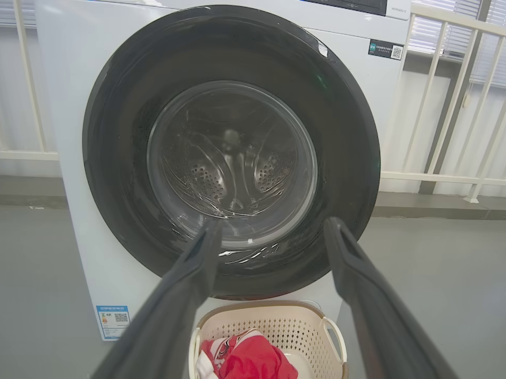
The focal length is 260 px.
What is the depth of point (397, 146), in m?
1.66
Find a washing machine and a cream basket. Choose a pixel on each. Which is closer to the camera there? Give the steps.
Washing machine: pixel (222, 98), depth ~ 45.9 cm
Cream basket: pixel (290, 321), depth ~ 65.4 cm
Comparison: 45.9 < 65.4
Closer: washing machine
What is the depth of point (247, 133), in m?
0.52
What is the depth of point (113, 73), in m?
0.38
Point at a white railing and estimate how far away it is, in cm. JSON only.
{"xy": [447, 17], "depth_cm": 130.7}
